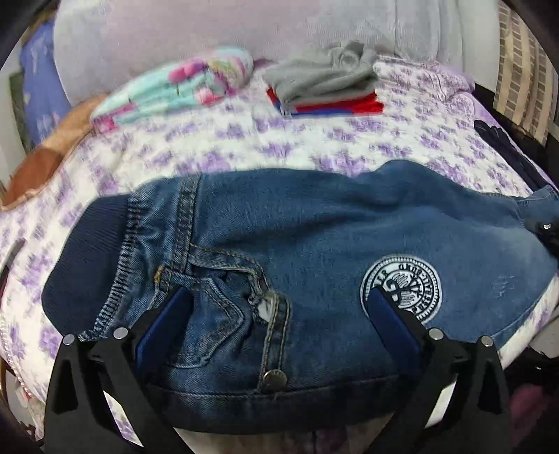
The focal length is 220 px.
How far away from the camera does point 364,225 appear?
0.443 ft

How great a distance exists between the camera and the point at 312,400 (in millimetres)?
75

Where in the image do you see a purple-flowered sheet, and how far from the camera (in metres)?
[245,150], 0.236 metres

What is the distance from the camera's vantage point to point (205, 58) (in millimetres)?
377

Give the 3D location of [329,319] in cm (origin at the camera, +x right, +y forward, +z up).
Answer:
(2.7, 10.3, -4.7)

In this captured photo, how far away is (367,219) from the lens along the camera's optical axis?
0.14 metres

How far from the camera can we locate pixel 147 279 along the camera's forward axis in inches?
4.08

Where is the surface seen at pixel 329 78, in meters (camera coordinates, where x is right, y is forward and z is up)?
(0.089, 0.291, 0.257)

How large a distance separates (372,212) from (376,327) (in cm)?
7.9

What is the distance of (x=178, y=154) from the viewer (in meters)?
0.24

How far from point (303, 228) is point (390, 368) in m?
0.10

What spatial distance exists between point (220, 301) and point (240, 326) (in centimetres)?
1.7

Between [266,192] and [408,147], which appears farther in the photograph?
[408,147]

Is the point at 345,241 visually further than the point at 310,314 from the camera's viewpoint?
Yes

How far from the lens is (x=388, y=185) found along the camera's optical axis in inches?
5.72

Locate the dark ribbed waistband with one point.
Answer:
(87, 251)

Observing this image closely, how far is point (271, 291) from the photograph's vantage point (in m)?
0.11

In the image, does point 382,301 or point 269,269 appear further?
point 269,269

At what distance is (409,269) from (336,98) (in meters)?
0.33
